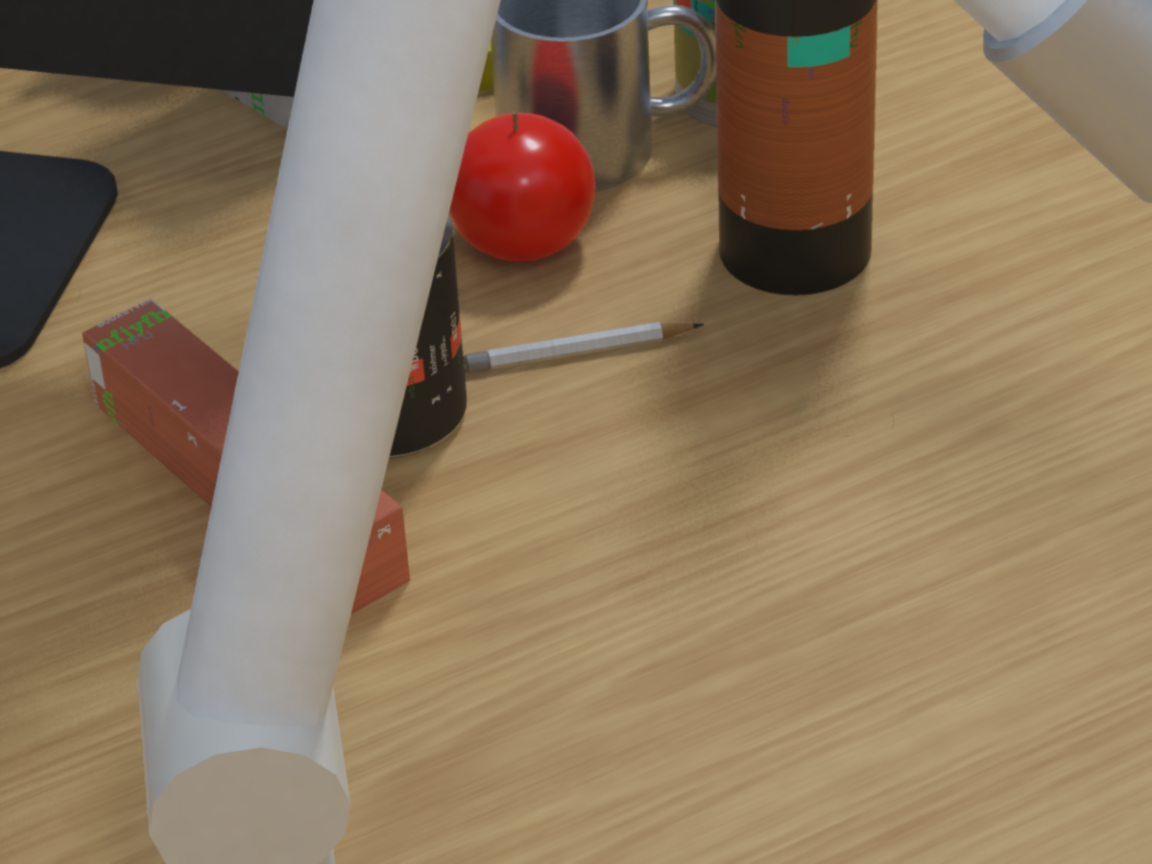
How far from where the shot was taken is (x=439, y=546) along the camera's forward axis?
1388 millimetres

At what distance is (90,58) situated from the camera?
57.35 inches

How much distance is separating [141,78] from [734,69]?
0.915 ft

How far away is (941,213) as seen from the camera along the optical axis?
1.56 metres

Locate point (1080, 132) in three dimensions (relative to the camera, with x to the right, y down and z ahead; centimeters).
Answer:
(16.3, -9.7, 100.1)

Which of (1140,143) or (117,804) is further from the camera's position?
(117,804)

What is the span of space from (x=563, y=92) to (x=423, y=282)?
609 millimetres

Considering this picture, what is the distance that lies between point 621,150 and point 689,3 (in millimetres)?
84

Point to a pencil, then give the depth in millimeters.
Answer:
[573, 346], 1481 millimeters

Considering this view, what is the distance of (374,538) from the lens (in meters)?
1.34

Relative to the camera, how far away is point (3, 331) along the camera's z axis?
4.936 ft

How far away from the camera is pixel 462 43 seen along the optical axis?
0.89 metres

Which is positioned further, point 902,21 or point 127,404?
point 902,21

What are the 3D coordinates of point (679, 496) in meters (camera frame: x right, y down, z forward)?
(0.047, 0.029, 1.406)

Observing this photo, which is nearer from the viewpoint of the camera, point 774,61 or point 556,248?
point 774,61

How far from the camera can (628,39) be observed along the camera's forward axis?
5.062 feet

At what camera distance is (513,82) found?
1557 millimetres

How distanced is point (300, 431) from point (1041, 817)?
1.379 ft
